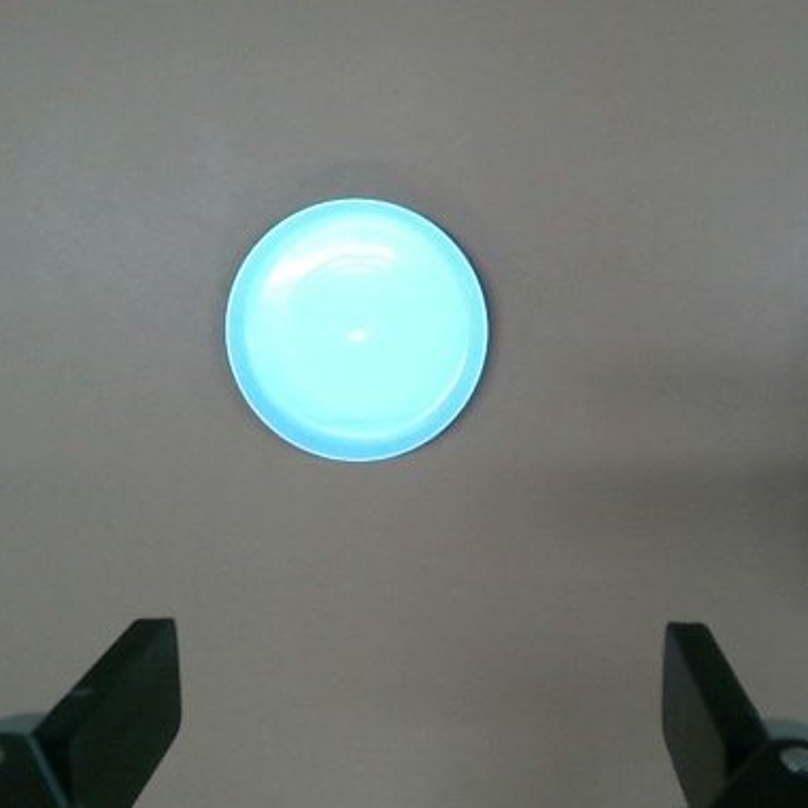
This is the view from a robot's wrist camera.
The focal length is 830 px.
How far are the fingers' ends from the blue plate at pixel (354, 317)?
444 mm
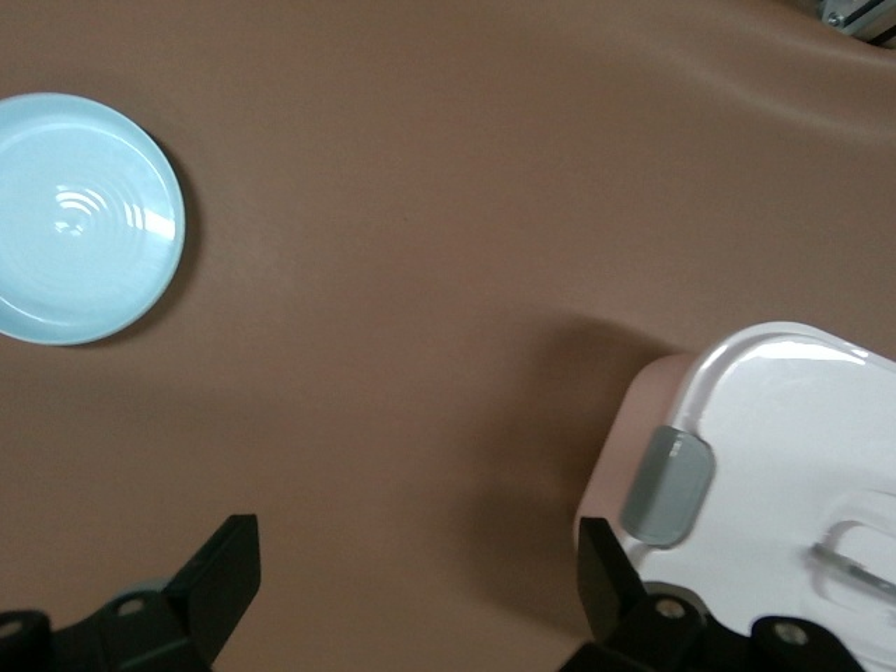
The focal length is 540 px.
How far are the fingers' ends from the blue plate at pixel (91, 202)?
401 mm
